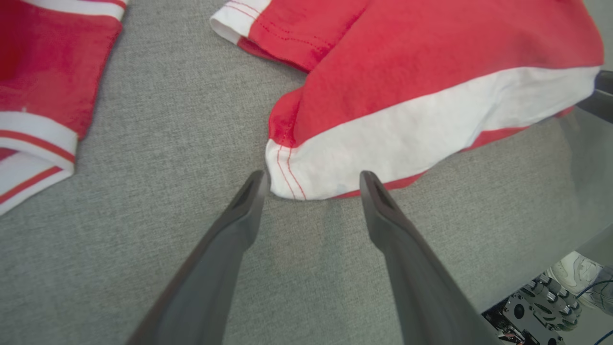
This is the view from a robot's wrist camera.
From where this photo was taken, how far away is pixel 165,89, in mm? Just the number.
125
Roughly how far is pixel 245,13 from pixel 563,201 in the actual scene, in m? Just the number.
0.289
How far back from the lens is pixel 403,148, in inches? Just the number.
4.7
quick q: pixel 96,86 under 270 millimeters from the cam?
Yes
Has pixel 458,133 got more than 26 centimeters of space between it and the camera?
No
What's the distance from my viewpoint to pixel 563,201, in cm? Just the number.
19.2
